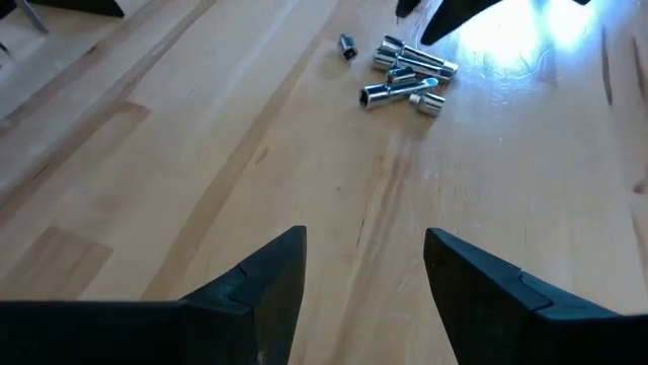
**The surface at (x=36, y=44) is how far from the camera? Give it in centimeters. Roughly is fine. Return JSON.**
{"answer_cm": 28}

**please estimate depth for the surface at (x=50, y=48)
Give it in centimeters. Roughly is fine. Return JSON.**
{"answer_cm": 27}

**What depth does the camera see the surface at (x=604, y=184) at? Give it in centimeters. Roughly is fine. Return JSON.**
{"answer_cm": 24}

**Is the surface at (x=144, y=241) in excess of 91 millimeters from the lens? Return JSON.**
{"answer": true}

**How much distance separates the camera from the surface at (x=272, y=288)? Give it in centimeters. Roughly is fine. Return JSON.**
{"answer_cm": 7}

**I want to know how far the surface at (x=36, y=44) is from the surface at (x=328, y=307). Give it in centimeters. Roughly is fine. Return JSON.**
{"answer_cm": 33}

